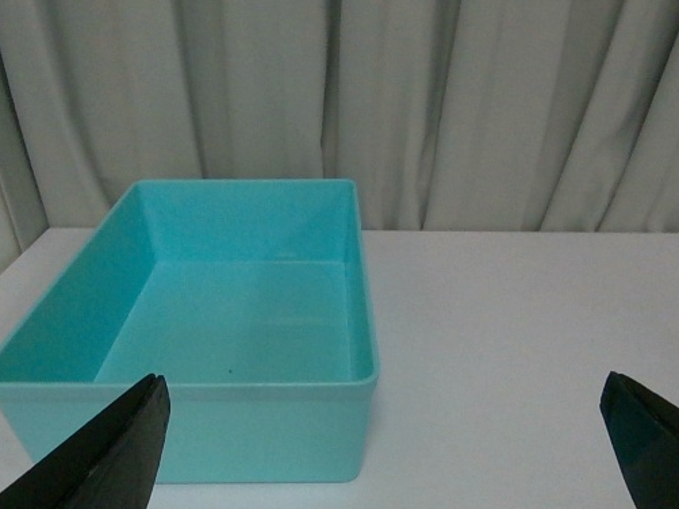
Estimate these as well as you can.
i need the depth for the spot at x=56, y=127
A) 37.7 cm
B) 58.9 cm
B
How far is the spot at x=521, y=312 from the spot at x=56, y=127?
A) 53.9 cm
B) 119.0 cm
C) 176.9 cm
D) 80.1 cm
A
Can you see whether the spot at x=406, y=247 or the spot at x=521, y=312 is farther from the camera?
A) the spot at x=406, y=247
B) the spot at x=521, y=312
A
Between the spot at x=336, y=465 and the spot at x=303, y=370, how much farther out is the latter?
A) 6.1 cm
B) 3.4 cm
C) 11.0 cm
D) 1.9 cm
C
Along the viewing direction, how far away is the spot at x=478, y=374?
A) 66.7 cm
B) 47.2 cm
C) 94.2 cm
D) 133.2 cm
B
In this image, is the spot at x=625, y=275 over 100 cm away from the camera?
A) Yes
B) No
B
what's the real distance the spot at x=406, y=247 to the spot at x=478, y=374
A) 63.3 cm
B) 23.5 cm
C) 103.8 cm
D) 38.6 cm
B
